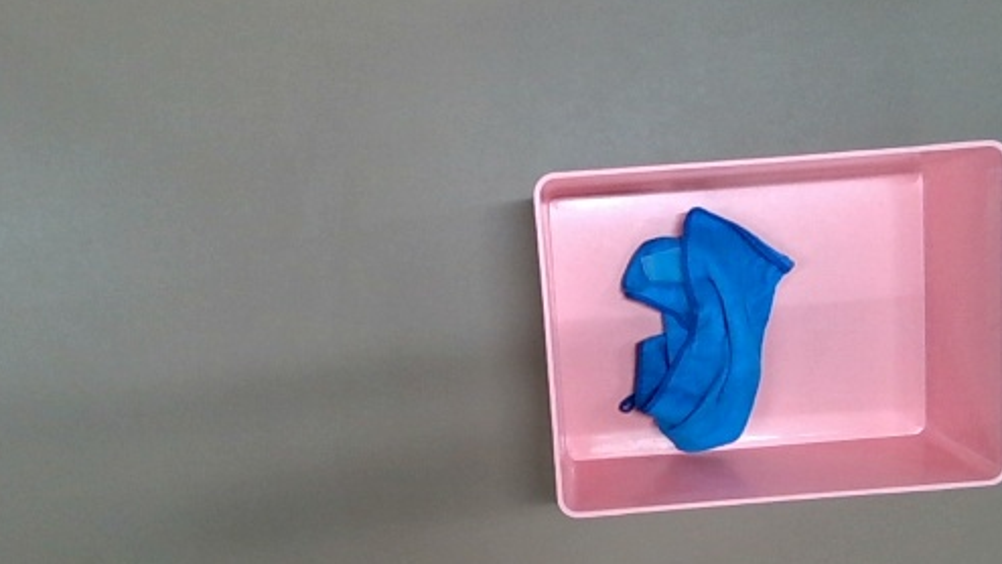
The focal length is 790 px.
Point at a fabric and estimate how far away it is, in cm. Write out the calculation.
Position in the image: (700, 349)
Opposite edges: (662, 435), (722, 218)
Size in pixels = √((722 − 662)² + (435 − 218)²) = 225 px
Actual size ≈ 17.8 cm
Depth = focal length × actual size / size in pixels = 790 × 17.8 / 225 = 62.5 cm
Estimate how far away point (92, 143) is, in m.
0.621
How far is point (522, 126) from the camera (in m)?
0.617
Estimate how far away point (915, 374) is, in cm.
64.3
